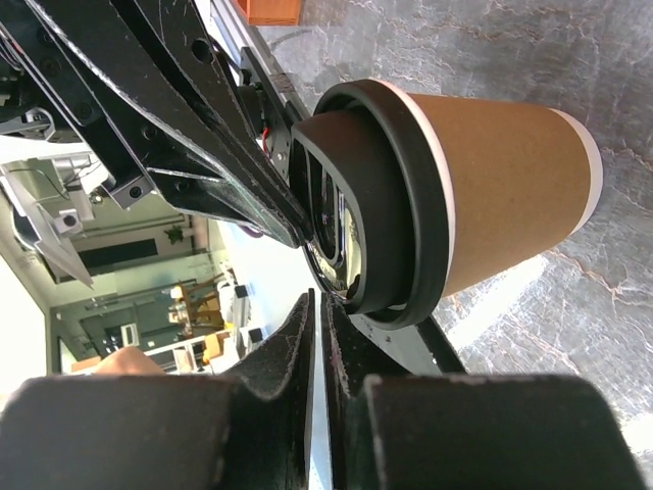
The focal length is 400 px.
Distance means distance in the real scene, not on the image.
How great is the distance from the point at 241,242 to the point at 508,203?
756mm

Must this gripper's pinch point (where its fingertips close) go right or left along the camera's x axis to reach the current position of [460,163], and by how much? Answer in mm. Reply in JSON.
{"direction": "right", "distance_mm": 41}

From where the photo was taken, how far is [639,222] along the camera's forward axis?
0.148 meters

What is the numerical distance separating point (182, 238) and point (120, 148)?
485.2 cm

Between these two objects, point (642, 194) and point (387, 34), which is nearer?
point (642, 194)

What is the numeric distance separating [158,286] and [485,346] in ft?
16.295

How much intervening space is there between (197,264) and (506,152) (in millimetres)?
5005

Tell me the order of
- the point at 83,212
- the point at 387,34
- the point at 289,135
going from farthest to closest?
the point at 83,212 → the point at 289,135 → the point at 387,34

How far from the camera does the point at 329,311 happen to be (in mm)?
126

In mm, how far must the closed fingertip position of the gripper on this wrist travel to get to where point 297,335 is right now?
47

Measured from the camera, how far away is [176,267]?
15.793ft

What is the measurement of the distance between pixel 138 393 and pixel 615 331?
19.1 centimetres

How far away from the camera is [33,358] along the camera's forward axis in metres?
4.087

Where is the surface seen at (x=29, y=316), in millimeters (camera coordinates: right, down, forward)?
(-3225, 775, 4308)

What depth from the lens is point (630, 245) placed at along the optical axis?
15.3cm

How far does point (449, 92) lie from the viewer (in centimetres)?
22.2

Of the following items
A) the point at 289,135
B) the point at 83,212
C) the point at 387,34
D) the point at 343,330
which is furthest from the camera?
the point at 83,212

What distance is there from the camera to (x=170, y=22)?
5.72 inches

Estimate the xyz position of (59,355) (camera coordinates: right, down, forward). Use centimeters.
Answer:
(-292.1, 121.0, 435.5)

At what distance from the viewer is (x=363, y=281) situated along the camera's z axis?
0.402 ft

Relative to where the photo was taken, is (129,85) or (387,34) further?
(387,34)

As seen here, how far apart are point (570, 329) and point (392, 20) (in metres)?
0.208

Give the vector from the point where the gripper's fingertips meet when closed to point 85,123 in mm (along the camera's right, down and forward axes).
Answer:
(-95, -70, 11)

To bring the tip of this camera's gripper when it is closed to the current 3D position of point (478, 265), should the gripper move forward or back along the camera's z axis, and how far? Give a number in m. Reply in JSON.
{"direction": "back", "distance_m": 0.023}

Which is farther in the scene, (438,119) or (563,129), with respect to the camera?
(563,129)

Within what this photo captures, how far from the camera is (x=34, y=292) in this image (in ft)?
14.578

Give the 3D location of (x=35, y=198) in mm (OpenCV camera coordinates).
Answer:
(-595, -97, 812)
